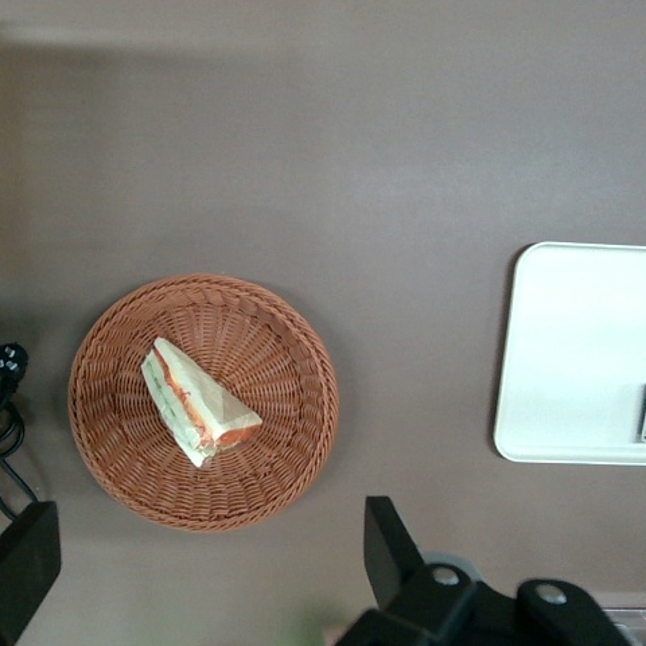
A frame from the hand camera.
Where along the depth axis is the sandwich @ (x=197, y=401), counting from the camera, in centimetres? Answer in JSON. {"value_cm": 51.7}
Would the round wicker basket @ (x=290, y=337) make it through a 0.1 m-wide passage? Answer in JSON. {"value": false}
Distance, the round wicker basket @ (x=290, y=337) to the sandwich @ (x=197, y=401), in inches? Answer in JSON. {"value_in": 5.0}
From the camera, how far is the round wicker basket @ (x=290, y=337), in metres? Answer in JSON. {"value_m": 0.575}
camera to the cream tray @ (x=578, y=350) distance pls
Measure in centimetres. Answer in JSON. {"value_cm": 61.8}
